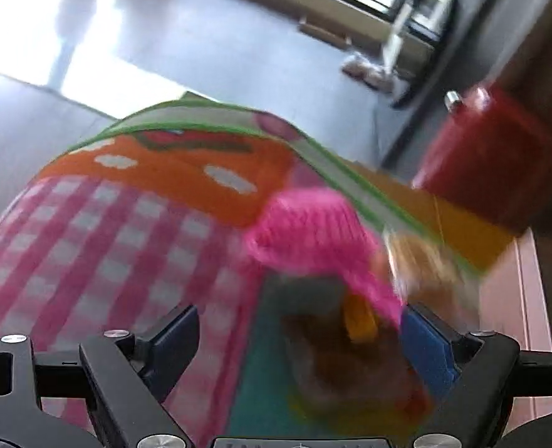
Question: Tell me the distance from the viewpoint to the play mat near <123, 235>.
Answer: Depth: 0.256 m.

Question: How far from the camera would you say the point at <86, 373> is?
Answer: Roughly 0.089 m from the viewpoint.

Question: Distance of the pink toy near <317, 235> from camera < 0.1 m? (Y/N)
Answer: N

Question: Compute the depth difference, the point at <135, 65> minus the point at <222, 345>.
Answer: 1.226 m farther.

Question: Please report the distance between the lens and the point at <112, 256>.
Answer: The camera is 0.243 m from the point at <112, 256>.

